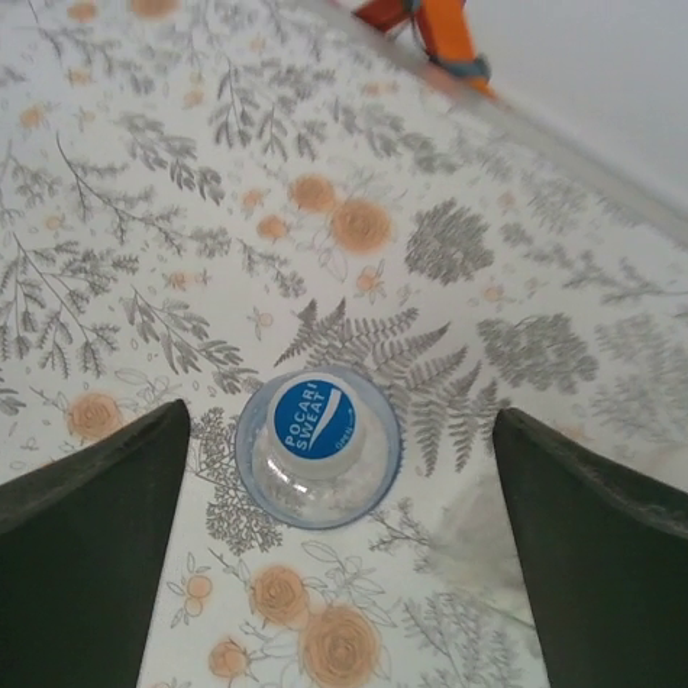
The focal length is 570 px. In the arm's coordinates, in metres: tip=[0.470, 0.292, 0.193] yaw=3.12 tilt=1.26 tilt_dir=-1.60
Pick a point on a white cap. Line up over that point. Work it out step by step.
White cap: at (317, 433)
Spot straight below the gripper: (340, 440)
Error right in the picture ≈ -0.007 m
Error up in the picture ≈ 0.002 m
Picture right, in the arm's axes = (cos(yaw), sin(yaw)) = (cos(3.12), sin(3.12)) = (-1.000, 0.022)
Picture up, in the arm's axes = (-sin(yaw), cos(yaw)) = (-0.022, -1.000)
Move = error right × picture right + error up × picture up = -0.007 × (-1.000, 0.022) + 0.002 × (-0.022, -1.000) = (0.007, -0.002) m
Goal = tip + move = (0.470, 0.292) + (0.007, -0.002) = (0.477, 0.290) m
Length of the move = √(0.007² + (-0.002)²) = 0.007 m
Lined up before moving (within 0.02 m)? 0.007 < 0.02, so yes
